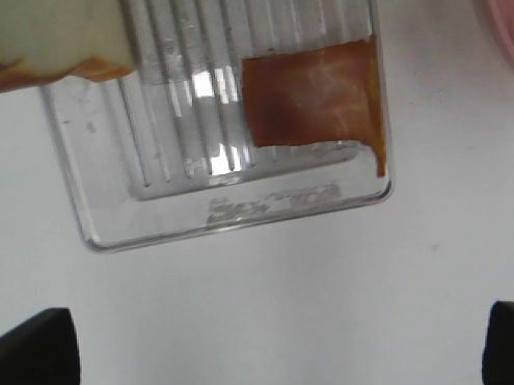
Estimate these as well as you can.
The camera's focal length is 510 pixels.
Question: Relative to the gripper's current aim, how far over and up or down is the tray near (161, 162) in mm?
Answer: 57 millimetres left, 2 millimetres up.

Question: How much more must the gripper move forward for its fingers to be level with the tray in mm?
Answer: 147 millimetres.

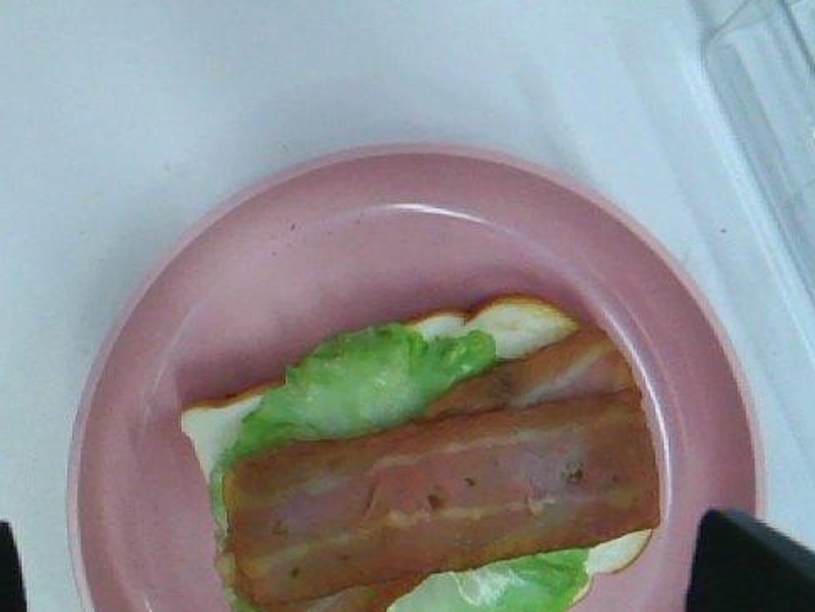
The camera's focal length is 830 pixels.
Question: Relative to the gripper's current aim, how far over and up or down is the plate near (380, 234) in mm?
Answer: 10 millimetres right, 14 millimetres up.

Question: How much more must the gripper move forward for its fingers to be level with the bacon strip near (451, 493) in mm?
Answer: 109 millimetres.

